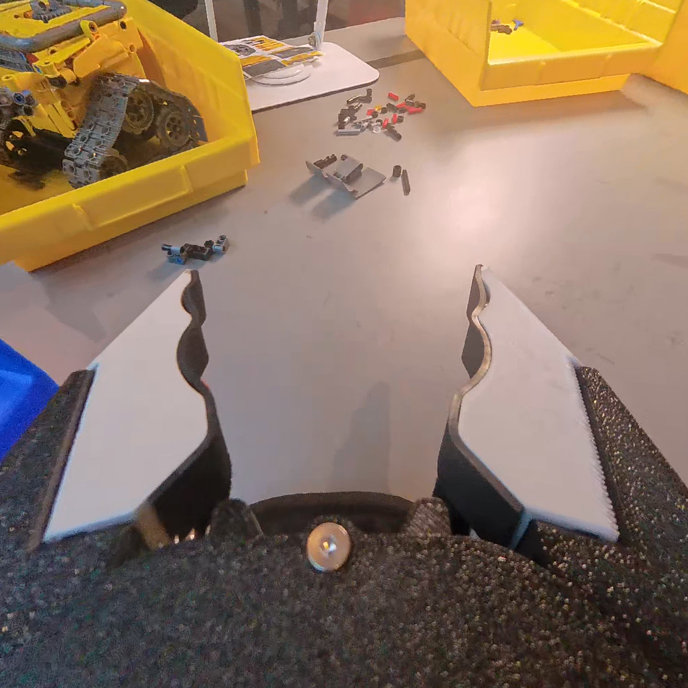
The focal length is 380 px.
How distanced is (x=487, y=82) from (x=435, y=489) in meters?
0.40

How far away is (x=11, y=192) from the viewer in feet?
1.07

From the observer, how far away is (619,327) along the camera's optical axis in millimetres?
245

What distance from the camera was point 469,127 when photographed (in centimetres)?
38.6

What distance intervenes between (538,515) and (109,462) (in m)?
0.07

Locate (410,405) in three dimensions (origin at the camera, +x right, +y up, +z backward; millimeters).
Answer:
(37, -32, -218)

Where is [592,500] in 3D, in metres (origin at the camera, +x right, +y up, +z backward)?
(0.041, -0.025, -0.066)

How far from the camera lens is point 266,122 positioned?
1.315 ft

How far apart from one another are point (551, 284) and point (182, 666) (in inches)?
11.19

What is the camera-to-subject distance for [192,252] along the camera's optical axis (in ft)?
0.91

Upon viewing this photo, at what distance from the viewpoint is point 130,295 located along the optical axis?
0.871ft

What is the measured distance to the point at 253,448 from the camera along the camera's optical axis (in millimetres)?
206

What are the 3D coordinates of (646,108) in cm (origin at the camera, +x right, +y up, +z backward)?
(33.7, 26.5, -40.1)

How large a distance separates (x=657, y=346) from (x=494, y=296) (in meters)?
0.19

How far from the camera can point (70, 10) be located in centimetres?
26.4

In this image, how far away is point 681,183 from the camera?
32.6 cm

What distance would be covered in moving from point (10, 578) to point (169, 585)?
2.4cm
